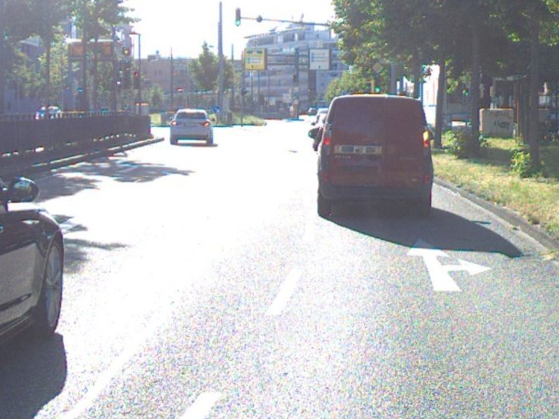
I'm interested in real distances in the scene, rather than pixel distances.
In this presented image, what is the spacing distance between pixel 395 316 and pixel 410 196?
28.1ft

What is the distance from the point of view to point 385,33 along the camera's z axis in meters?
48.7

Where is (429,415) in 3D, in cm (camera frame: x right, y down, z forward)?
(81, 106, 717)

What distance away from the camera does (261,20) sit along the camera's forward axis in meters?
64.9

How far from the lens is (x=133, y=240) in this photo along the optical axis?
16677 mm

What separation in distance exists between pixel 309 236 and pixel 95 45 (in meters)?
32.4

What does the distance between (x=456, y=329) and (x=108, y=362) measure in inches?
108

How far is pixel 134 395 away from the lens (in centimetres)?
769

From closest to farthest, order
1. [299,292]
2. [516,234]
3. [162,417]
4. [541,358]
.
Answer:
[162,417], [541,358], [299,292], [516,234]

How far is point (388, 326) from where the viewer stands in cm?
1018

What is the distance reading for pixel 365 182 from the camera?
19352 mm

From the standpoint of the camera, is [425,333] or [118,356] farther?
[425,333]

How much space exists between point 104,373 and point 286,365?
115 cm

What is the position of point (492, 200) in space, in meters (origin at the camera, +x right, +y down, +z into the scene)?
(3.67, -0.14, 22.64)

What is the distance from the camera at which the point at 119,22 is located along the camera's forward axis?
48052mm

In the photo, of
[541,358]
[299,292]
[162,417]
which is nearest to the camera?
[162,417]

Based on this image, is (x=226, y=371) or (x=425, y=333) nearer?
(x=226, y=371)

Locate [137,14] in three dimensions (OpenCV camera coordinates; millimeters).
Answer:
(-5114, -6762, 48580)

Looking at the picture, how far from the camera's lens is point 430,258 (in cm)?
1504

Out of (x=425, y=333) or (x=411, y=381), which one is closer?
(x=411, y=381)

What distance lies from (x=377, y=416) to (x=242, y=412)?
2.45 feet

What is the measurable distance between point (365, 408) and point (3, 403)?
6.50ft

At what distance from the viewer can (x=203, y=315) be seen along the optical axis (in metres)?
10.7
